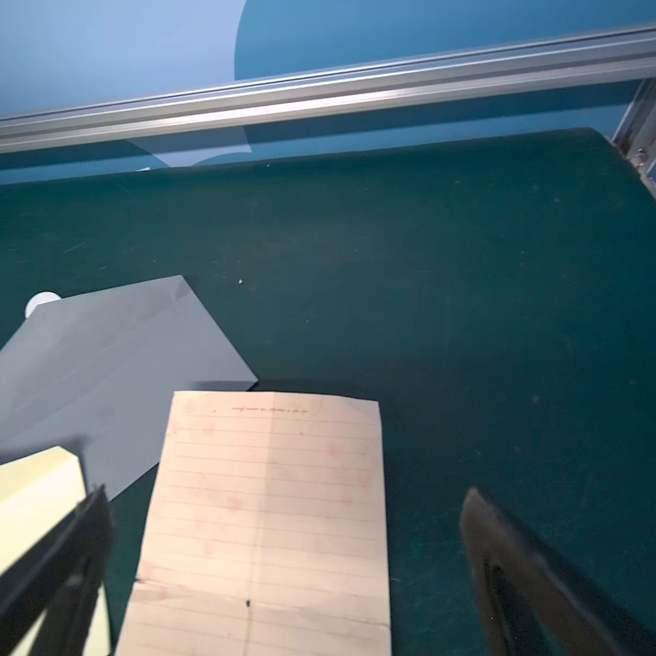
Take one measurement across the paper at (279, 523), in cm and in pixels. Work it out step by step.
Actual span ~ 14.6 cm
Edge pixels: (146, 523), (385, 523)
Span in the image = 385 - 146 = 239 px
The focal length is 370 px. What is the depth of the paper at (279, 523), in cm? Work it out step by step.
Distance from the camera = focal length * actual span / span in the image = 370 * 14.6 / 239 = 22.6 cm
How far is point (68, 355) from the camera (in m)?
0.310
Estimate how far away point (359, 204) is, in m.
0.383
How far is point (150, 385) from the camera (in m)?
0.293
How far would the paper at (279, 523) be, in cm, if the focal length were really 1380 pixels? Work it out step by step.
Distance from the camera = focal length * actual span / span in the image = 1380 * 14.6 / 239 = 84.3 cm
